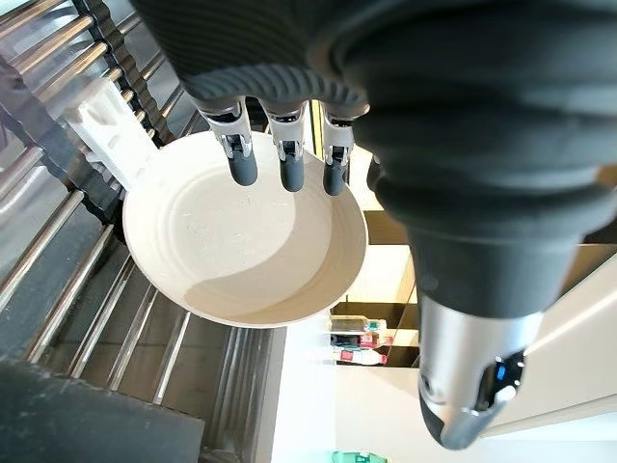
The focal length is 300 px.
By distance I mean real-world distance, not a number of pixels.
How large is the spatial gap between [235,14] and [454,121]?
49 mm

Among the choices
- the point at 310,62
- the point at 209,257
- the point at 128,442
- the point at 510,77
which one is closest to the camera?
the point at 510,77

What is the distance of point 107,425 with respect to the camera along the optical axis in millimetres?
96

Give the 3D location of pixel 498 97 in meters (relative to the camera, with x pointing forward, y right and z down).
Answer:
(0.046, 0.028, -0.023)

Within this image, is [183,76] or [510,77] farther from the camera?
[183,76]

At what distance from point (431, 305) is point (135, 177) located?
25.9 cm

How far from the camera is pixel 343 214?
0.301m

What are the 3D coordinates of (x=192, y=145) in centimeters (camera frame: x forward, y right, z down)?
(29.1, -11.7, -10.0)

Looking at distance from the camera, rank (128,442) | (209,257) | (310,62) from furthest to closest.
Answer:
(209,257)
(128,442)
(310,62)

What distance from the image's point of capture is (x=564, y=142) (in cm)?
4.8

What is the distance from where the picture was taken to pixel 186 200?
0.953ft

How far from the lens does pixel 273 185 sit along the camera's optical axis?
317mm

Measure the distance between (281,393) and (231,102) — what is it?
0.874ft

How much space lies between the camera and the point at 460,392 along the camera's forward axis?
8.0cm

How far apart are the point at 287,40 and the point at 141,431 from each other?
0.136m

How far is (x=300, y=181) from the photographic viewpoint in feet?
0.674

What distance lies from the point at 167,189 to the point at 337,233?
0.540ft

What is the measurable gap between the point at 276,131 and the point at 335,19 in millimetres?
111

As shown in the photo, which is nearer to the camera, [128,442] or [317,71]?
[317,71]

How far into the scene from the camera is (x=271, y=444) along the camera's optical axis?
263 millimetres

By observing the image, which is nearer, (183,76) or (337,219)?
(183,76)

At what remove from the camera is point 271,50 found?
6.9cm

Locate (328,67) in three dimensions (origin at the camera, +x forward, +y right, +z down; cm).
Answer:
(6.2, 0.3, -3.8)
